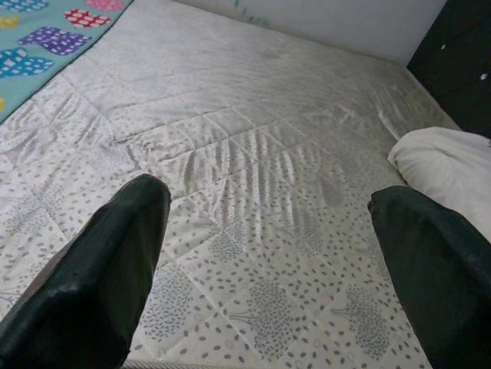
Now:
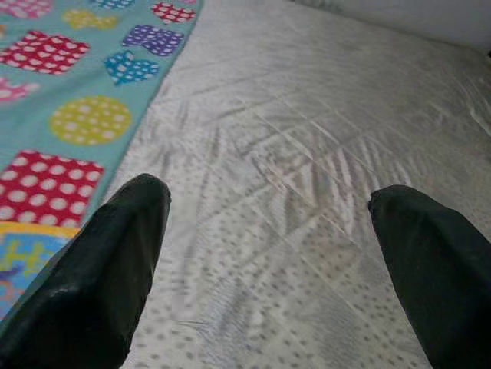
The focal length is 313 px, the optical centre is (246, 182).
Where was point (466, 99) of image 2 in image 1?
[375, 102]
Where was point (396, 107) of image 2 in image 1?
[300, 106]
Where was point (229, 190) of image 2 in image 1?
[93, 173]
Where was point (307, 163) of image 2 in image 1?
[186, 151]
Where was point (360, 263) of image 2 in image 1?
[214, 240]
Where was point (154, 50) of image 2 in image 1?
[53, 49]
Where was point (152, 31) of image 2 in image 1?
[58, 33]
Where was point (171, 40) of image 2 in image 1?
[76, 42]
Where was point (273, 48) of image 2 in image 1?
[186, 53]
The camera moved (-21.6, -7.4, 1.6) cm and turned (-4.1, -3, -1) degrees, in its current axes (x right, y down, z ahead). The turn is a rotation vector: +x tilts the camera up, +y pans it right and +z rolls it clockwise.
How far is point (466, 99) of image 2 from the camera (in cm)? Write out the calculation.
Same point in image 1: (375, 102)
Lens distortion: small
Corrected for the turn = (375, 102) rotated by (4.1, 3, 1) degrees = (399, 78)
Shift in x = 399 − 466 = -67 px
Pixels from centre = 399 − 246 = 153 px
Depth = (focal length × move right − pixels from centre × move ahead) / shift = (313 × (-21.6) − 153 × 1.6) / (-67) = (-6760.8 − 244.8) / (-67) = -7005.6 / (-67) = 104.6 cm
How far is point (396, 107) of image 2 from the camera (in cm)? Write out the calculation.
Same point in image 1: (300, 106)
Lens distortion: small
Corrected for the turn = (300, 106) rotated by (4.1, 3, 1) degrees = (320, 82)
Shift in x = 320 − 396 = -76 px
Pixels from centre = 320 − 246 = 74 px
Depth = (focal length × move right − pixels from centre × move ahead) / shift = (313 × (-21.6) − 74 × 1.6) / (-76) = (-6760.8 − 118.4) / (-76) = -6879.2 / (-76) = 90.5 cm
